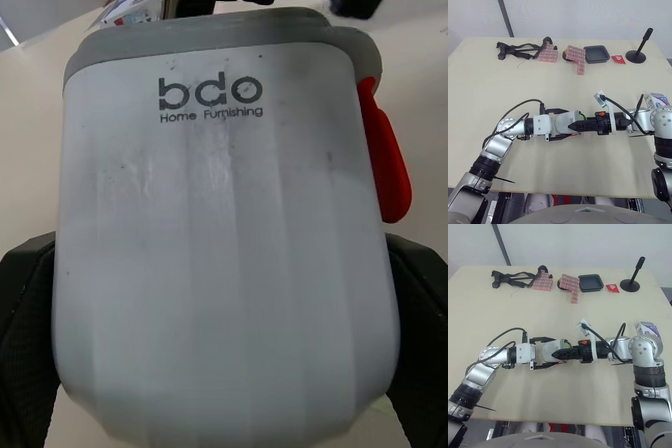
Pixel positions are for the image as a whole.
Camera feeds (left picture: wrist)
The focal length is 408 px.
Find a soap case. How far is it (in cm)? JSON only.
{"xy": [221, 238], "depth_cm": 6.6}
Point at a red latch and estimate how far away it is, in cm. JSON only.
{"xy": [384, 166], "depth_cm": 8.9}
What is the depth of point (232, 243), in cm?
6.6
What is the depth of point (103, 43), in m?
0.09
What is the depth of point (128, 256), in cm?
6.8
